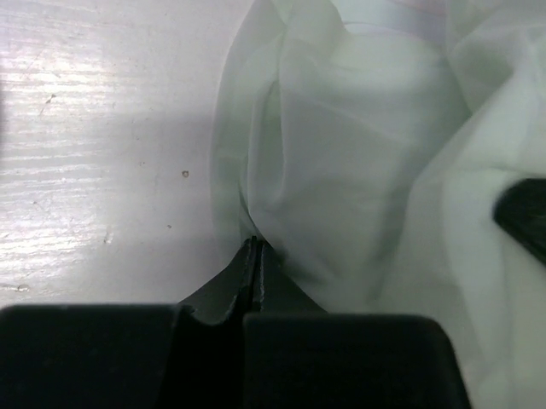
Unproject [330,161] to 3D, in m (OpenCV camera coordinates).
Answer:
(0.026, -0.020, 0.147)

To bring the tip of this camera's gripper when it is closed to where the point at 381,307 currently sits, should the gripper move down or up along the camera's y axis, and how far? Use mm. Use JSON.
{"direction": "down", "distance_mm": 31}

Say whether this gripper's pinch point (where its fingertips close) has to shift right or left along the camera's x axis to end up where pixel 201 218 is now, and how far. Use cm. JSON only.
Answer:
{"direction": "left", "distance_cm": 2.4}

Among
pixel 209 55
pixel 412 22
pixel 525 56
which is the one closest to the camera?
pixel 525 56

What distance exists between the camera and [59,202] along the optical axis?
12.3 centimetres

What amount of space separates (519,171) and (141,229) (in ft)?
0.430

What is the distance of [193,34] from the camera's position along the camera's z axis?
0.125m

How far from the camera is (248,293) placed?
0.289ft

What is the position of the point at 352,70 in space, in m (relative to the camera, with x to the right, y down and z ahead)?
(0.034, -0.058, 0.141)

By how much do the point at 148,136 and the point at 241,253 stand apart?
2.26 inches

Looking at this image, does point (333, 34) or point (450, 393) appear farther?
point (333, 34)

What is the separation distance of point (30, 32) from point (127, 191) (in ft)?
0.197

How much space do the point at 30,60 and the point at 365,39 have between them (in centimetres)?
12.7

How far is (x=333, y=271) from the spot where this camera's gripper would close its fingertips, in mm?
40

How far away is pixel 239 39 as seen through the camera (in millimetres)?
131

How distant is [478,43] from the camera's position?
122 millimetres

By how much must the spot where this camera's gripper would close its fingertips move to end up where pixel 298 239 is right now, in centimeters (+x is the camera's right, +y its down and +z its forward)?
(1.8, -0.2, 0.4)

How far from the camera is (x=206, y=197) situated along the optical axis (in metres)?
0.141

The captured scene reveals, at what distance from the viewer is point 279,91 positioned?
13.9 centimetres

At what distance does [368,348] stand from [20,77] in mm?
135

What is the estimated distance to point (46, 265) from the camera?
0.126 m

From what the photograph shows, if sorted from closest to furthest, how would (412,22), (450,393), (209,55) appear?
(450,393) < (209,55) < (412,22)

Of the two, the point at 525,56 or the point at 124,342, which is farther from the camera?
the point at 525,56

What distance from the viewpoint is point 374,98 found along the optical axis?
0.475ft

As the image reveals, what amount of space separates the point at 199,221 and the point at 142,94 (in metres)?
0.054

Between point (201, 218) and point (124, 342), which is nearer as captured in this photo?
point (124, 342)

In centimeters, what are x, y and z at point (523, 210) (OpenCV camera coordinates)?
(6.1, 0.1, 8.0)
